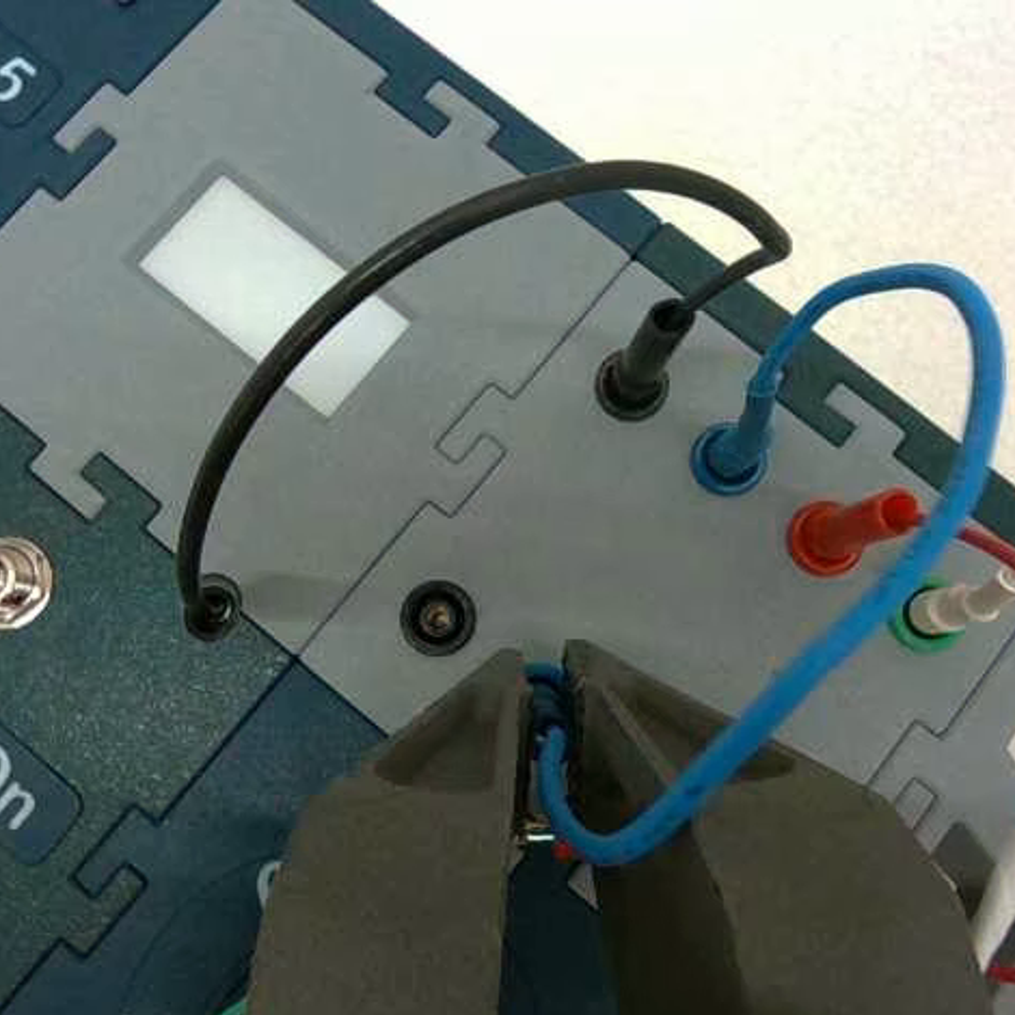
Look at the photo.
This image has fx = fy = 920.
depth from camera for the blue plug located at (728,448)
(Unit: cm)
15.9 cm
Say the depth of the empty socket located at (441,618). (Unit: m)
0.165 m
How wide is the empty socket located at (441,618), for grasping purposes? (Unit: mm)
14 mm
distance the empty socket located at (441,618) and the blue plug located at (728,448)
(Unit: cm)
5.9 cm
